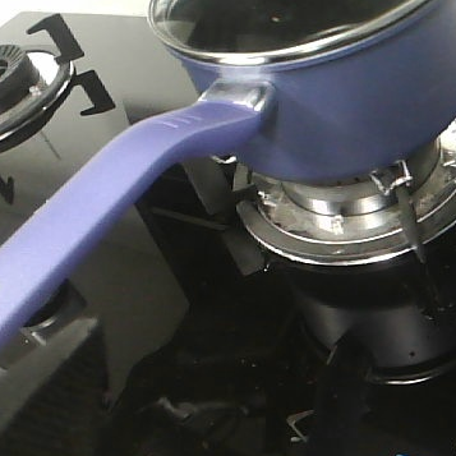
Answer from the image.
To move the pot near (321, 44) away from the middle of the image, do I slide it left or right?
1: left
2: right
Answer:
2
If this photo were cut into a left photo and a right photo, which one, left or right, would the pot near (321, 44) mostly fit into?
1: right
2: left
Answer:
1
